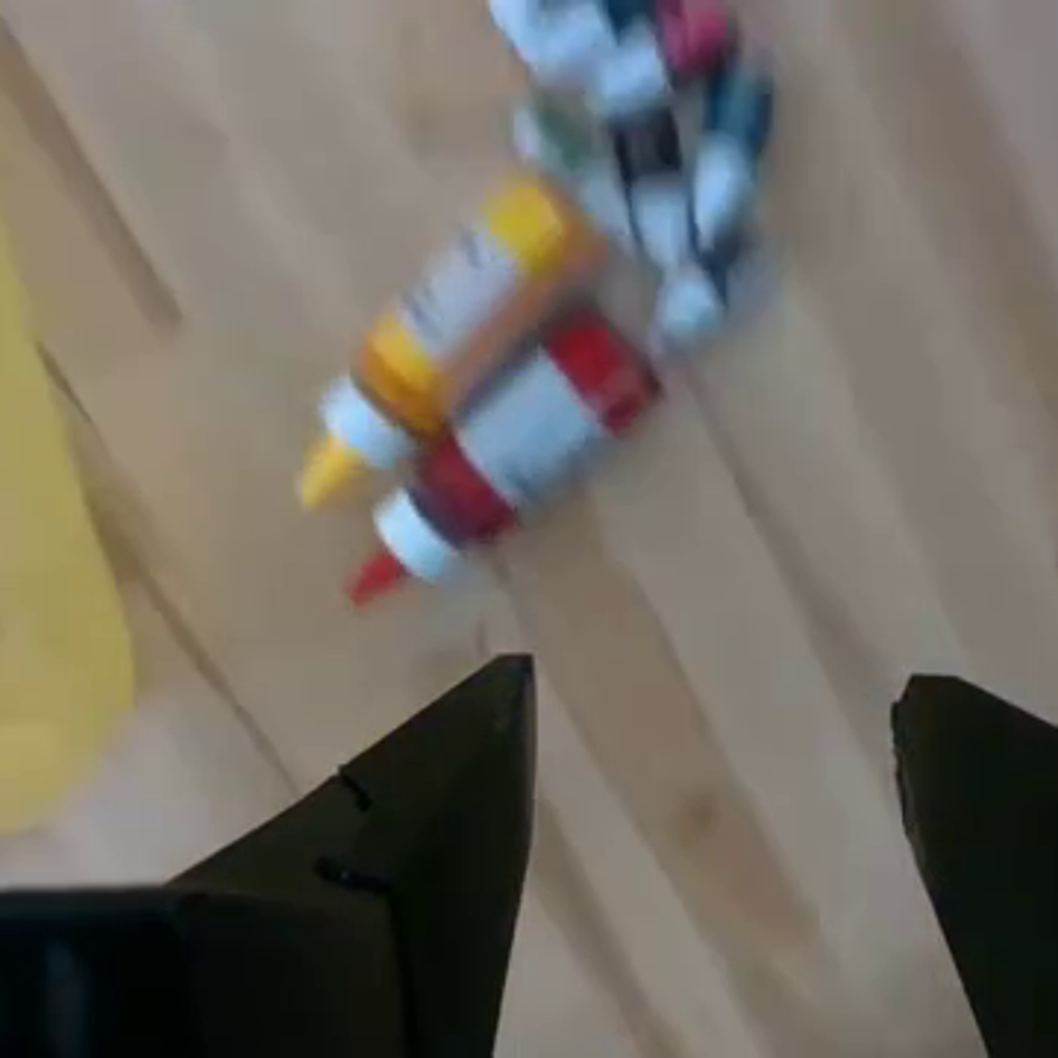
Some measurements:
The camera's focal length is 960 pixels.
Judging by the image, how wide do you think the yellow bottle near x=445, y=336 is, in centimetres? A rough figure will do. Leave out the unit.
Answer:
3
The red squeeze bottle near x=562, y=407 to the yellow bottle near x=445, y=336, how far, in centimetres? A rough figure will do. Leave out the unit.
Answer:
4
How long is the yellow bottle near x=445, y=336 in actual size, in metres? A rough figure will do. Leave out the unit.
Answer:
0.12
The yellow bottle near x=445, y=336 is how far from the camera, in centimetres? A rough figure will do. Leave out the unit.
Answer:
27
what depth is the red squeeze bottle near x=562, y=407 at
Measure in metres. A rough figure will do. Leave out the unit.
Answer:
0.28
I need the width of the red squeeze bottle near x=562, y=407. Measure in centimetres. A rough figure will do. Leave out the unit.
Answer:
3
